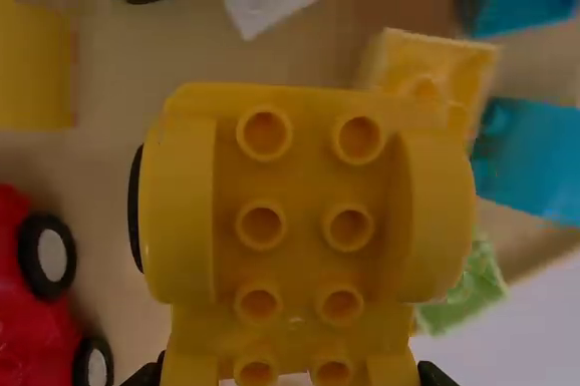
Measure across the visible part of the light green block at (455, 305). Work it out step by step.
Physical size ≈ 3.4 cm
Endpoints: (431, 334), (496, 260)
Apparent size = √((496 - 431)² + (334 - 260)²) = 98 px
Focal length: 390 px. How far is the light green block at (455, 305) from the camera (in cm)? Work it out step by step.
Distance from the camera = focal length × physical size / apparent size = 390 × 3.4 / 98 = 13.5 cm
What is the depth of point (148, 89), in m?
0.120
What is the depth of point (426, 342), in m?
0.169
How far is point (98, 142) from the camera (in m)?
0.125
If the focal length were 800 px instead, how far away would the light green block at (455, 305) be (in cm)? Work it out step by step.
Distance from the camera = focal length × physical size / apparent size = 800 × 3.4 / 98 = 27.8 cm
